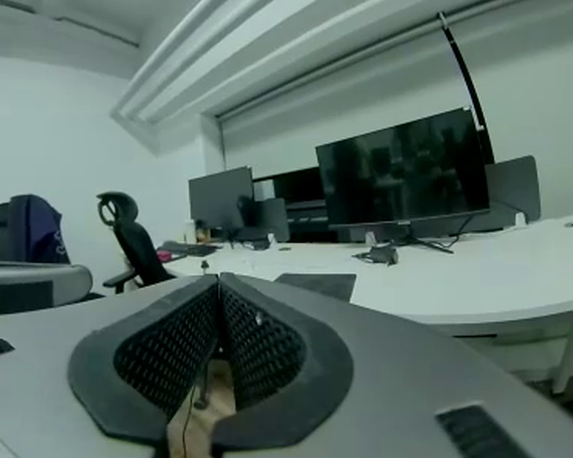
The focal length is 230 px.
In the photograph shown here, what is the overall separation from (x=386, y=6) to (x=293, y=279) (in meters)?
1.288

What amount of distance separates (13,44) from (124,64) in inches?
46.48

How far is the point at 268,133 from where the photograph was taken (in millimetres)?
1563

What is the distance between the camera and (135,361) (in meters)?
0.061

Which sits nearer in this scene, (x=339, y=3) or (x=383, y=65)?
(x=339, y=3)

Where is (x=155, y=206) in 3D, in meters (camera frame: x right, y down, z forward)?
(-1.258, -0.173, 2.047)

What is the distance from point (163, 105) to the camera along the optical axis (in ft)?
5.512

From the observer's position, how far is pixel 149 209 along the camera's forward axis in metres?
2.000

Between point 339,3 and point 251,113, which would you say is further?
point 251,113

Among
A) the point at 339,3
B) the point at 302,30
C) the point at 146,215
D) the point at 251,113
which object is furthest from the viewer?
the point at 146,215

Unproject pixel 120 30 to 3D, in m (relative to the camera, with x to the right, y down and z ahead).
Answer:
(-1.773, -2.184, 1.530)

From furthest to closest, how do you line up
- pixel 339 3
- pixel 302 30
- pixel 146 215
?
pixel 146 215
pixel 302 30
pixel 339 3

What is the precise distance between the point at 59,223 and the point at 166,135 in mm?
1483

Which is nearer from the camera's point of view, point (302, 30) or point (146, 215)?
point (302, 30)

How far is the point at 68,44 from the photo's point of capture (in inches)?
43.83

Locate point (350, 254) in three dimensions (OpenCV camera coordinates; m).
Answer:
(0.258, 0.105, 0.994)

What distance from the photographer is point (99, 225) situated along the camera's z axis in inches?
63.40

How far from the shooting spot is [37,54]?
0.901 m

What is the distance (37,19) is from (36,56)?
48.5cm

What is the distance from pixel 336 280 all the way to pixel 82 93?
2444 millimetres

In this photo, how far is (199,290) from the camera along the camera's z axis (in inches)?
3.84

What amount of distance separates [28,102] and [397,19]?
8.846ft

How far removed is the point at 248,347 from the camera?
0.095m
